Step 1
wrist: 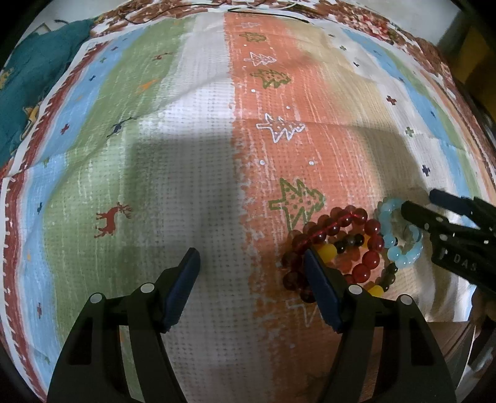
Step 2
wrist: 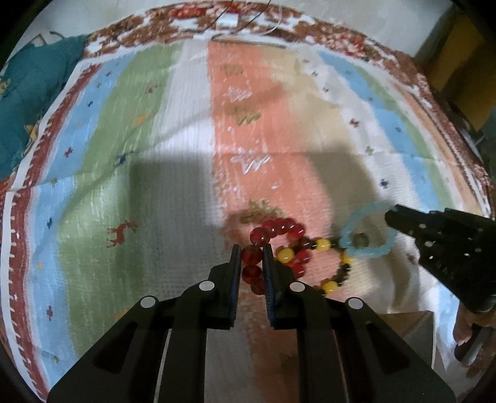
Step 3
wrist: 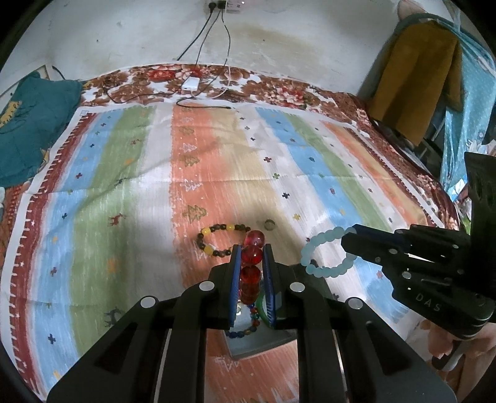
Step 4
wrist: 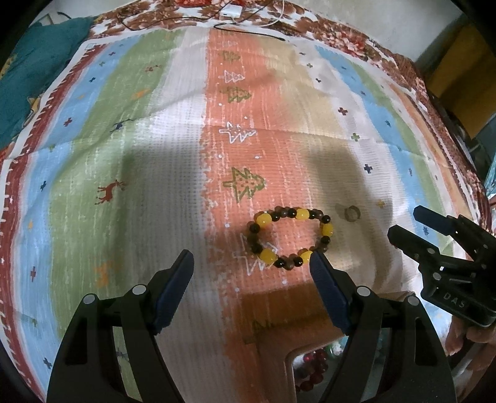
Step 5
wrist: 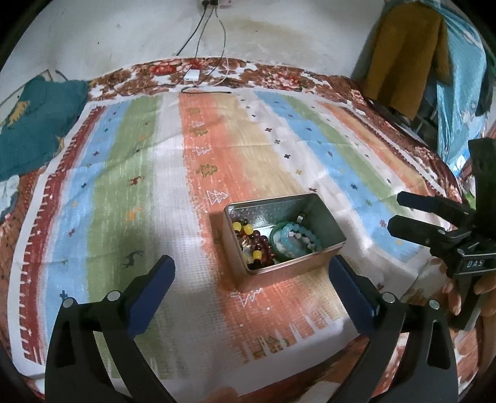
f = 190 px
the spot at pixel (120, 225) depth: 9.5 inches
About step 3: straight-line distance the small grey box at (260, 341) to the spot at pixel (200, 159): 14.2 inches
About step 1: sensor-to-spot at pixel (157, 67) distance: 6.9 inches
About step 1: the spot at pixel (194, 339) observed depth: 3.7 inches
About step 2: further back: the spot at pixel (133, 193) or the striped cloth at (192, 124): the striped cloth at (192, 124)
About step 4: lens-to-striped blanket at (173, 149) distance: 7.3 inches
